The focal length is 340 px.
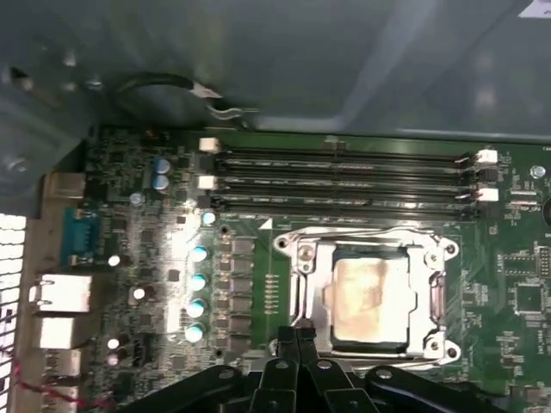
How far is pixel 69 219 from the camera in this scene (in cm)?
17.8

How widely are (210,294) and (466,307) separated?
14.1cm

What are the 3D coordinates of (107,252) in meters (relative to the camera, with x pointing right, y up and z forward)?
(-0.091, -0.023, 0.187)

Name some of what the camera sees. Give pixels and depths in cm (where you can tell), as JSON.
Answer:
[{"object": "thin wire lever", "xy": [381, 231]}, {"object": "cpu cover", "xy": [312, 292], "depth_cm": 18.2}]

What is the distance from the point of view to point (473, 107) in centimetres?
15.7

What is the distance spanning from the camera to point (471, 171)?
0.183 meters

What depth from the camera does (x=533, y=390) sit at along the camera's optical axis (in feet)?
0.601

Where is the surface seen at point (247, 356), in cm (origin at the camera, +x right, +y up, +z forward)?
(-1.4, -7.9, 18.3)

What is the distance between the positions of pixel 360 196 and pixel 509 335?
112 millimetres

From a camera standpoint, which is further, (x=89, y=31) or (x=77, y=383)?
(x=77, y=383)

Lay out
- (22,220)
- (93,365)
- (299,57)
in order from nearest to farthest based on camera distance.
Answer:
1. (299,57)
2. (22,220)
3. (93,365)

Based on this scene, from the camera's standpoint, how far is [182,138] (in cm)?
19.4

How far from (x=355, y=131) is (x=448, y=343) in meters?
0.127

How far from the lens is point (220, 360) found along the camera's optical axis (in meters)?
0.183

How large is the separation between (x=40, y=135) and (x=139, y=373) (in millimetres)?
129

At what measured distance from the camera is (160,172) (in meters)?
0.184

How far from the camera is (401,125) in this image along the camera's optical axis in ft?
0.599

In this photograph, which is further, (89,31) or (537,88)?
(537,88)
